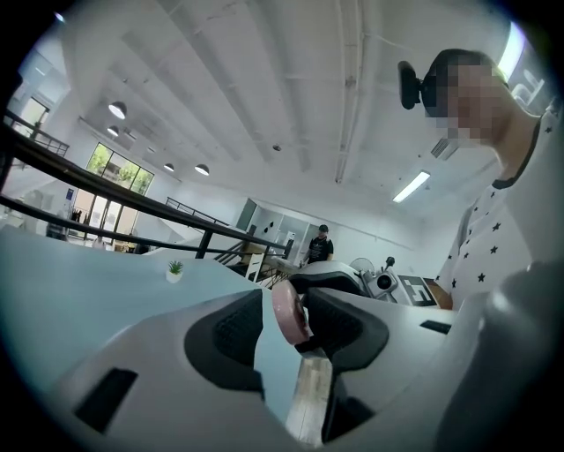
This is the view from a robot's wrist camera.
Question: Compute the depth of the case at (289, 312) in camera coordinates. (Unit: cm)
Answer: about 8 cm

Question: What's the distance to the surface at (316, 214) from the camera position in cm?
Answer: about 398 cm

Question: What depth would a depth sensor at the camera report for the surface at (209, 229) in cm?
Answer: about 98 cm

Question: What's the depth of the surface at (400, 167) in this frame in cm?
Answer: about 224 cm

